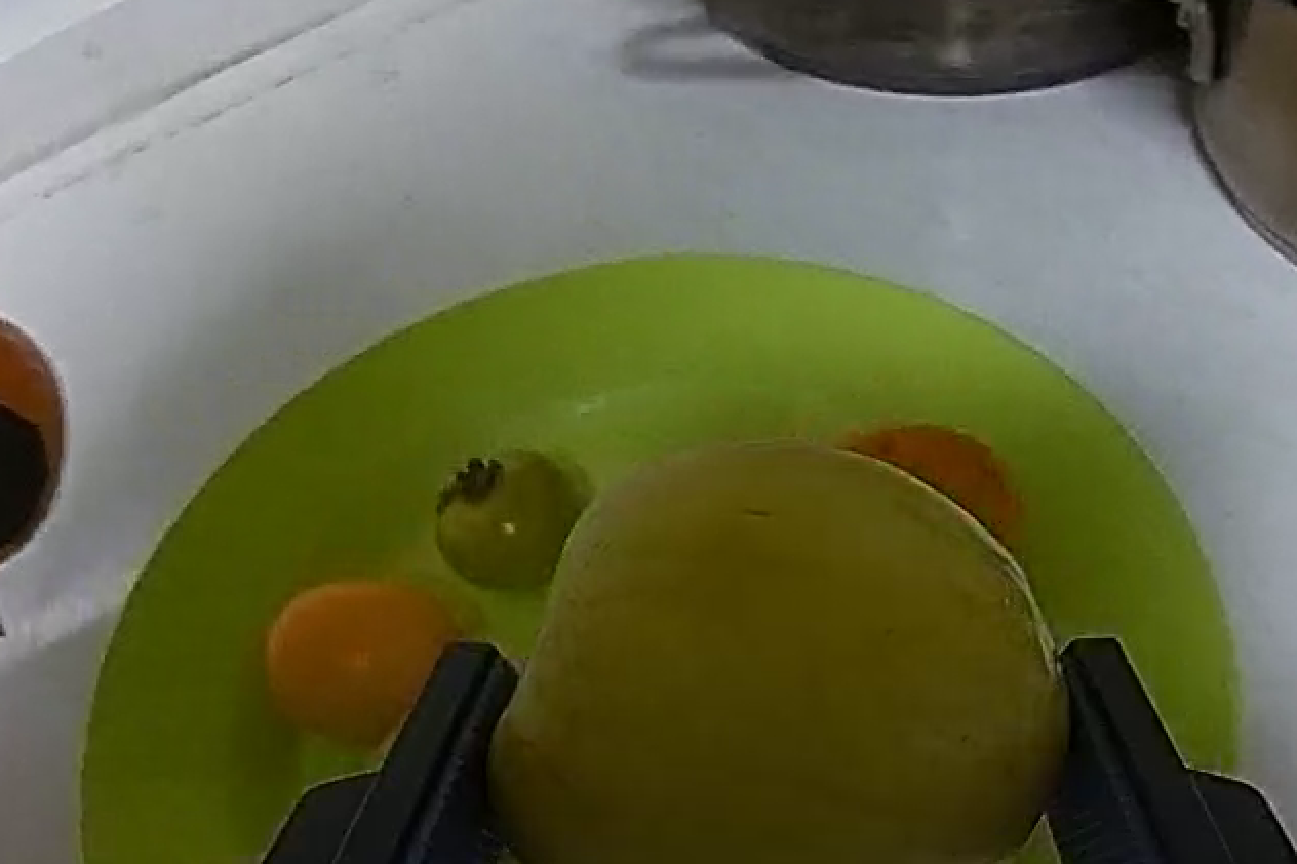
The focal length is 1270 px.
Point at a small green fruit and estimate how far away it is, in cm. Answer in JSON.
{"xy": [512, 518], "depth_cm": 23.7}
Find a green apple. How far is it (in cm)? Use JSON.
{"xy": [778, 743], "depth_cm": 8.9}
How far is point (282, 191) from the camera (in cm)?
36.8
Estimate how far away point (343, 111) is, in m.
0.396
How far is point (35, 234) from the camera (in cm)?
36.9
